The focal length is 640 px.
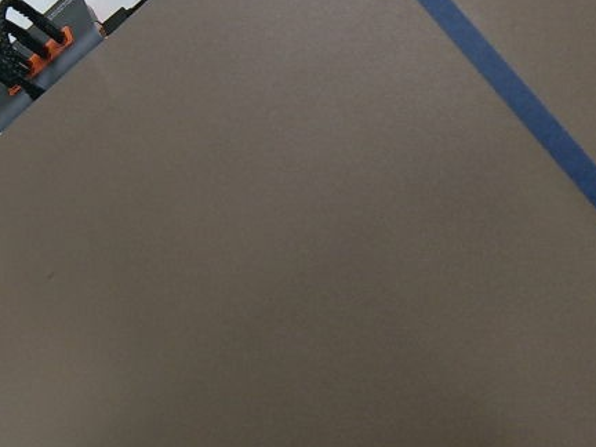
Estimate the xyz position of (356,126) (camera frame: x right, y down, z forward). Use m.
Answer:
(0.025, -0.041, 0.274)

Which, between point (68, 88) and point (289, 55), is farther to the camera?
point (68, 88)

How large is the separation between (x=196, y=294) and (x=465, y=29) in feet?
0.525

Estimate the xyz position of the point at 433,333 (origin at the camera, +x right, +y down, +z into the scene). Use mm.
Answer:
(53, 43, 258)

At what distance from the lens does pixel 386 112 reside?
0.271 m

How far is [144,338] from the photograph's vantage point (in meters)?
0.288

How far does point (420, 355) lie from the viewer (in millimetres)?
259

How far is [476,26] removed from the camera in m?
0.266

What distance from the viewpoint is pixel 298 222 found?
0.905ft

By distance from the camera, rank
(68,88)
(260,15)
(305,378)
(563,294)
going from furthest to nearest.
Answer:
(68,88)
(260,15)
(305,378)
(563,294)

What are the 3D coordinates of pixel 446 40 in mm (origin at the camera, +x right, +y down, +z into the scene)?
(61, -75, 268)

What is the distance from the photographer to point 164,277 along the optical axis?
28.9cm

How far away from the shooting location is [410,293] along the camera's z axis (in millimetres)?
262

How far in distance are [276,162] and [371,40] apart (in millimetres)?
66

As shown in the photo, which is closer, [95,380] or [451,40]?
[451,40]

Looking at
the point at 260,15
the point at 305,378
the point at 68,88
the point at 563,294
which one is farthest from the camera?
the point at 68,88

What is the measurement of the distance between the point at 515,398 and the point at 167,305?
0.149 m

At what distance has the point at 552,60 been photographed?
0.844ft

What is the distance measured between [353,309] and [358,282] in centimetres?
1.1

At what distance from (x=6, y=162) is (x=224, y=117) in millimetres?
120

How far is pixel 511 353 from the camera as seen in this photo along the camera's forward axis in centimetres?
25.1

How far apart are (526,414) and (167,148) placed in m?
0.187

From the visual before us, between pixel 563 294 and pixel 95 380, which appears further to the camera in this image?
pixel 95 380
